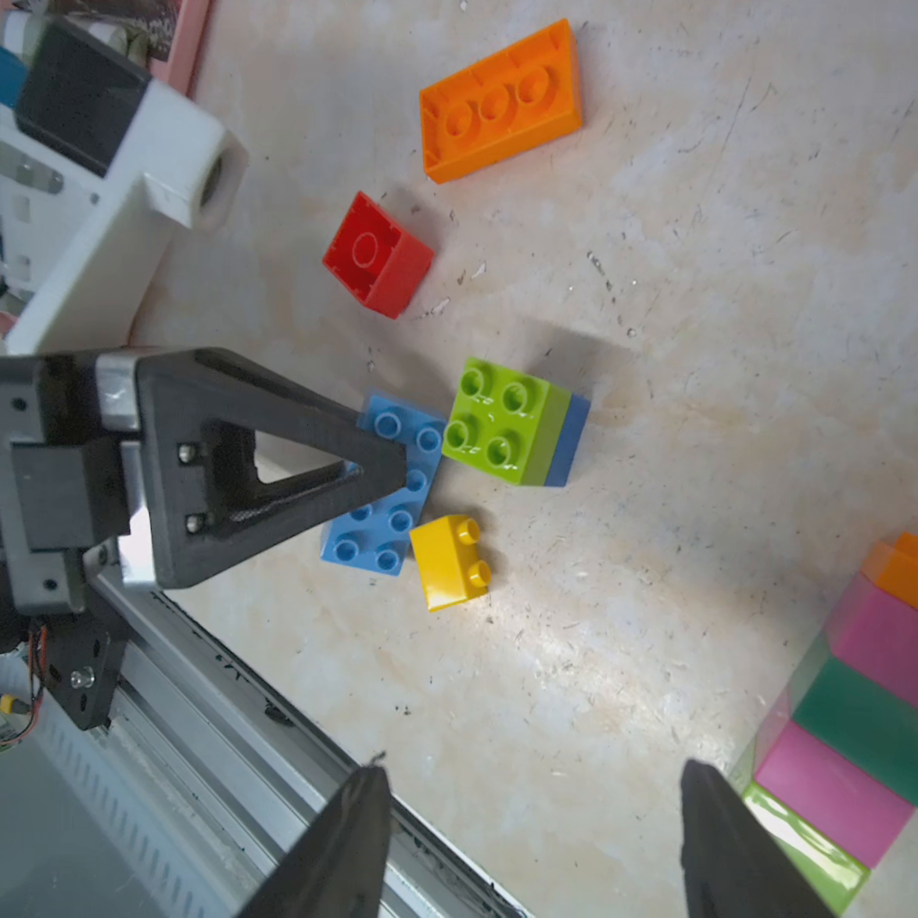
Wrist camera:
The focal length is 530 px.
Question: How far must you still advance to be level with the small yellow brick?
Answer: 101 millimetres

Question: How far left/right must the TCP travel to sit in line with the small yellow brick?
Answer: Left by 34 millimetres

